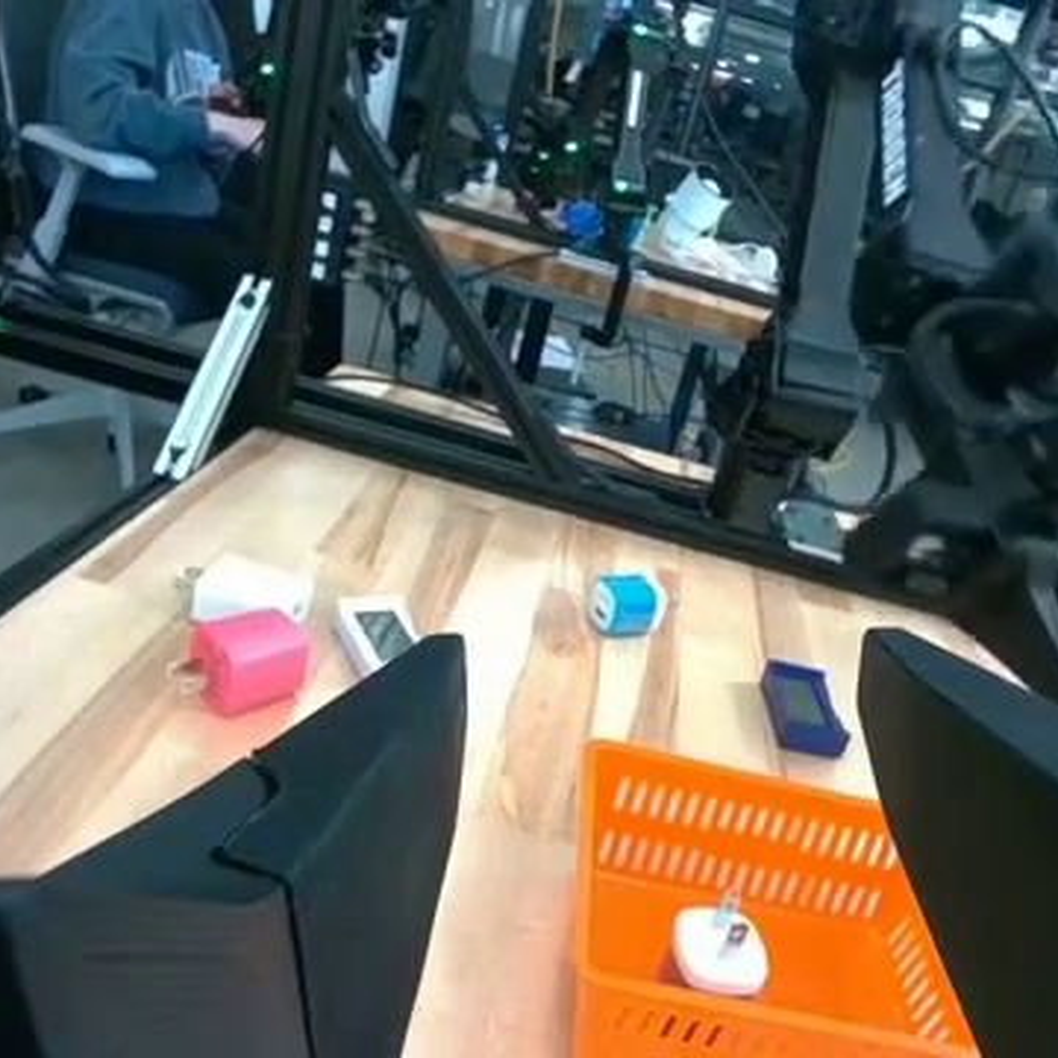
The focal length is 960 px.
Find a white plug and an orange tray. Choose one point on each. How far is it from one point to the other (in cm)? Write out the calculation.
White plug: pixel (242, 586), depth ≈ 46.2 cm
Orange tray: pixel (700, 833), depth ≈ 38.0 cm
Offset in the image plane ≈ 23.1 cm
Depth offset = 46.2 − 38.0 = 8.2 cm
Straight-line distance = √(offset in the image plane² + depth offset²) = √(23.1² + 8.2²) = 24.5 cm
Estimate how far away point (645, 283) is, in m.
1.637
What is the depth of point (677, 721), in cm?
49.8
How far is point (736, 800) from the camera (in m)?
0.377
